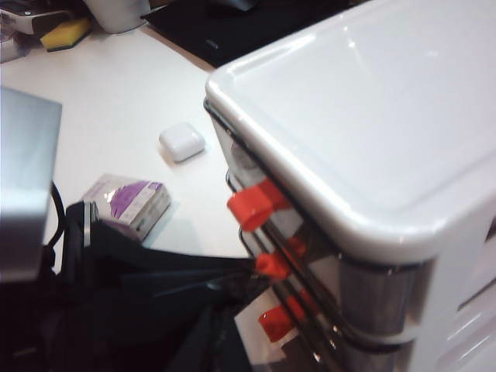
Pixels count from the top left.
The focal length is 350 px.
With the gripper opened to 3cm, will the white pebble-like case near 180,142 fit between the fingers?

no

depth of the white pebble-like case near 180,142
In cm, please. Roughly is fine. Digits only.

39

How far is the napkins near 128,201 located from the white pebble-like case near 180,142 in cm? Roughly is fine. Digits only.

10

